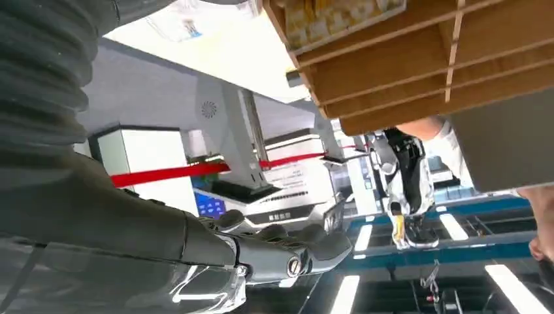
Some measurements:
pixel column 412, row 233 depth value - 206.0 cm
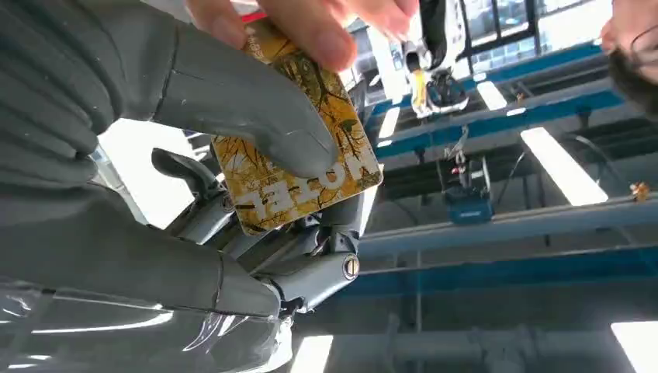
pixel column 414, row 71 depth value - 174.0 cm
